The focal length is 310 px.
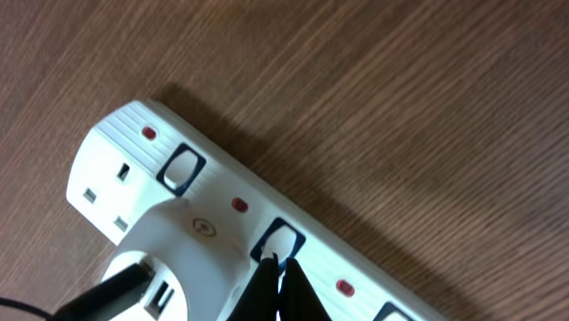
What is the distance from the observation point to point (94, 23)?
6.68 inches

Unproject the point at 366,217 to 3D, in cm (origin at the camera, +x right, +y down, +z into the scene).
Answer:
(3.7, 2.6, 14.0)

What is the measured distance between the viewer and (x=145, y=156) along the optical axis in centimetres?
14.2

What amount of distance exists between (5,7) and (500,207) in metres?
0.289

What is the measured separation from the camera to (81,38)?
17.3 centimetres

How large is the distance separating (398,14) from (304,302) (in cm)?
11.7

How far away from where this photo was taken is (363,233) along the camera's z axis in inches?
5.57

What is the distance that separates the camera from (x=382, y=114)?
13.3 centimetres

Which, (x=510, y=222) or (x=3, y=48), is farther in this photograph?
(x=3, y=48)

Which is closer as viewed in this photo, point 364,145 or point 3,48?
point 364,145

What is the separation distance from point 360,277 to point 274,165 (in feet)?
0.202

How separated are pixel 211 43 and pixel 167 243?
0.322ft

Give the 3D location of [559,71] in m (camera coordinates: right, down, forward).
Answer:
(0.100, -0.032, 0.113)

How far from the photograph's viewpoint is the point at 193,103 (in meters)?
0.158

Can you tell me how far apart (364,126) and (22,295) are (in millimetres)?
256

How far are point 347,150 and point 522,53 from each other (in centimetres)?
7.4

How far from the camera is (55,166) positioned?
0.190m

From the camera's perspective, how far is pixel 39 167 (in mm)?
194

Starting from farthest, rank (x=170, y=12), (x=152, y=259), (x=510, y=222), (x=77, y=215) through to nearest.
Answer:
(x=77, y=215) → (x=170, y=12) → (x=510, y=222) → (x=152, y=259)

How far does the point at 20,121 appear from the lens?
0.639 ft

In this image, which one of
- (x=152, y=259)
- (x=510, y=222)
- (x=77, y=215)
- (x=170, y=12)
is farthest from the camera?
(x=77, y=215)

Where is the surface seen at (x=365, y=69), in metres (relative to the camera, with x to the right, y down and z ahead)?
(0.035, -0.039, 0.133)

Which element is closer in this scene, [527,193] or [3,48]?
[527,193]
